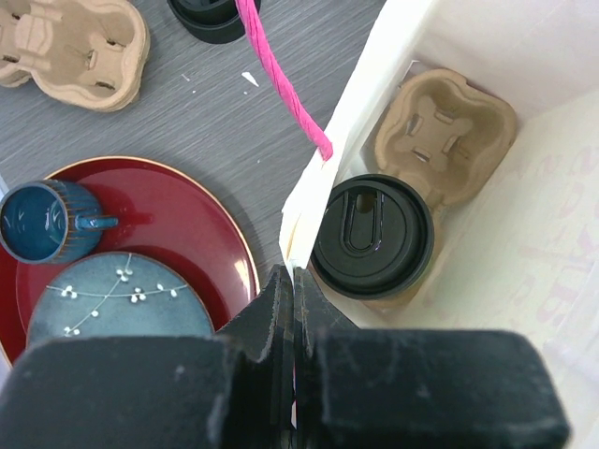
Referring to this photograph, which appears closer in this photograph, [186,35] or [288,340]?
[288,340]

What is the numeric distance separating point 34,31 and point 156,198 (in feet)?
0.615

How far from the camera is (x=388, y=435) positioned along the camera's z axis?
2.9cm

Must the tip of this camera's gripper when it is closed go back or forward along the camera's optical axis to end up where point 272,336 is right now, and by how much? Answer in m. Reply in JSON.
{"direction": "back", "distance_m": 0.073}

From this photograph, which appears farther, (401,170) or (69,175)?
(69,175)

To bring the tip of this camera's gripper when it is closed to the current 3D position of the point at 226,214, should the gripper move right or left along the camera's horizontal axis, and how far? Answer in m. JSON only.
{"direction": "left", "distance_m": 0.070}

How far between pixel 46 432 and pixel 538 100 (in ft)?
1.151

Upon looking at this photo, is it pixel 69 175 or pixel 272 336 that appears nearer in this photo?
pixel 272 336

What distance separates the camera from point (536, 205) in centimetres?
24.4

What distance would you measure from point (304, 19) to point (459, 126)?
0.627 ft

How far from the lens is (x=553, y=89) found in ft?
0.880

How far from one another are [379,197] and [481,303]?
0.320ft

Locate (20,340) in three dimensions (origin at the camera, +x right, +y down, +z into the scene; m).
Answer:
(-0.316, 0.128, 0.409)

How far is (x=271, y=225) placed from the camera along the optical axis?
39.2 centimetres

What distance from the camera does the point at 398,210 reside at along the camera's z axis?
256mm

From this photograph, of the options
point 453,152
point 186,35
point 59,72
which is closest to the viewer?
point 453,152

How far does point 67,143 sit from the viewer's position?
406 millimetres

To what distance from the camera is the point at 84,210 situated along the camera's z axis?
360 mm

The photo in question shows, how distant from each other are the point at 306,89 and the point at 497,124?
18.4cm

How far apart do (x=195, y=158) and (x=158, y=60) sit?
11.2cm

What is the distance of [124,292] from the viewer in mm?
394

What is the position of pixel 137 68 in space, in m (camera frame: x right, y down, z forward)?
(-0.151, -0.146, 0.337)

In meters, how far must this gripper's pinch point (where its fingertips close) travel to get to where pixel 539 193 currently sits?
0.199

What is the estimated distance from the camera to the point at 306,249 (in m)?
0.144

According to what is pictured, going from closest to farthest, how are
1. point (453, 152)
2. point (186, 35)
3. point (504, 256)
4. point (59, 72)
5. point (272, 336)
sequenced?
point (272, 336)
point (504, 256)
point (453, 152)
point (59, 72)
point (186, 35)

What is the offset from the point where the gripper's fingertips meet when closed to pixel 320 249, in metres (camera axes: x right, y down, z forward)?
(0.018, -0.002, 0.117)

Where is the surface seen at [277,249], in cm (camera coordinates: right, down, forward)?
(-2.4, 2.4, 39.4)
